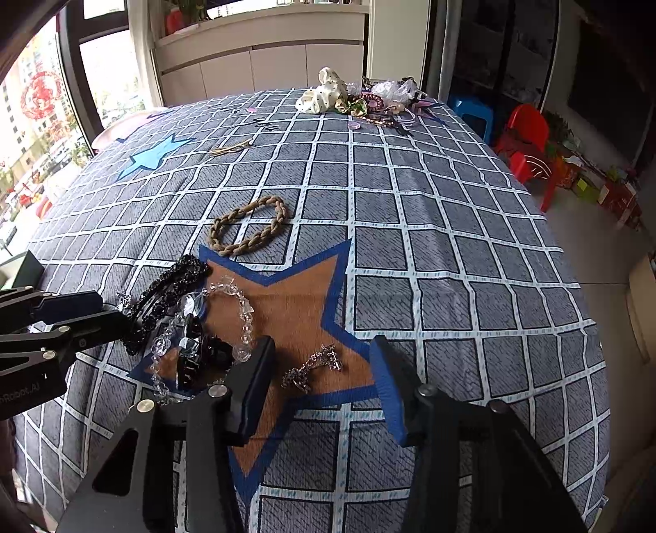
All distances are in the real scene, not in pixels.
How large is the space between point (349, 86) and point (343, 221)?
1.022ft

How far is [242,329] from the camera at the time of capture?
13.1 cm

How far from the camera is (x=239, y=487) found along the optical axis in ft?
0.277

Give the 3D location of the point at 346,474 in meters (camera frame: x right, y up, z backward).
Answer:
(0.011, -0.089, -0.090)

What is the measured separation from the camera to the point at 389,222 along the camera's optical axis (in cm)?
17.8

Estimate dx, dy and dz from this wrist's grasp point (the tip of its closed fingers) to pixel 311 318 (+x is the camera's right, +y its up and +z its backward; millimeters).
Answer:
(-6, 16, -6)

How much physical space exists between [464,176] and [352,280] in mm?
193

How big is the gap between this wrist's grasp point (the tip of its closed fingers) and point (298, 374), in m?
0.020

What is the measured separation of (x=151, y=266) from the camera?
157mm

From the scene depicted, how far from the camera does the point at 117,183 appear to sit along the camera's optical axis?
0.788ft

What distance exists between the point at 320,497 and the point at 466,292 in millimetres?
144

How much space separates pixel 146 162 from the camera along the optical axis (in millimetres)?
262

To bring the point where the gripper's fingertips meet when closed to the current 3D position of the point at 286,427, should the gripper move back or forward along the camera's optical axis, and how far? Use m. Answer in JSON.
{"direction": "back", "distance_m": 0.026}

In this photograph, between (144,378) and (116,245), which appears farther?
(116,245)

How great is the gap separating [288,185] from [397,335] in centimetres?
15.1

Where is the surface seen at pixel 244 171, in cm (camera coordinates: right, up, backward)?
(-7.3, 10.4, -21.8)

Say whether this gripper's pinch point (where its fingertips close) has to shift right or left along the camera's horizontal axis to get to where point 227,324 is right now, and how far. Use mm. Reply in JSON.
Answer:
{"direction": "left", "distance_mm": 53}

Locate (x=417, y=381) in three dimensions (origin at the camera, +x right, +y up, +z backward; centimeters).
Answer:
(3.3, -3.5, -7.7)

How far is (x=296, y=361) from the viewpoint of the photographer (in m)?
0.122

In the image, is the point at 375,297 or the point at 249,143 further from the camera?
the point at 249,143

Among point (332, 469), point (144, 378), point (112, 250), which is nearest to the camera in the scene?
point (332, 469)

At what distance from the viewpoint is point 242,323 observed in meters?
0.133

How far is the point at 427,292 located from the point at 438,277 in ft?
0.052

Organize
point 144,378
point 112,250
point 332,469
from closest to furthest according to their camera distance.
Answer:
point 332,469 → point 144,378 → point 112,250

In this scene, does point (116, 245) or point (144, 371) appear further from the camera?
point (116, 245)

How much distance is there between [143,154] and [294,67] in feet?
3.597

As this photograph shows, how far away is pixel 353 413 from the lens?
10.7 centimetres
